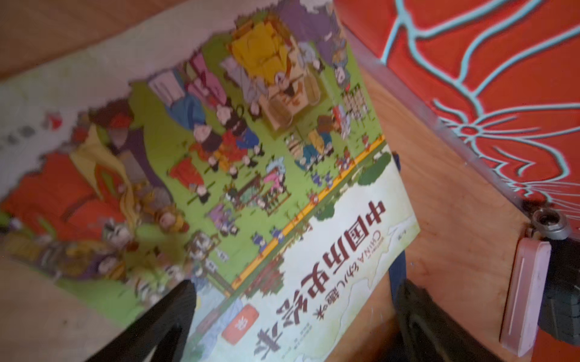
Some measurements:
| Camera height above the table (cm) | 12.1 |
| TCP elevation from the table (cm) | 4.4 |
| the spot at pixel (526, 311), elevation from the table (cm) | 2.7 |
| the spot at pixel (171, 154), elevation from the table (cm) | 0.0 |
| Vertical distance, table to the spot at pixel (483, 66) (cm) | 4.3 |
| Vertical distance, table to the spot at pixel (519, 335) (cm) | 2.5 |
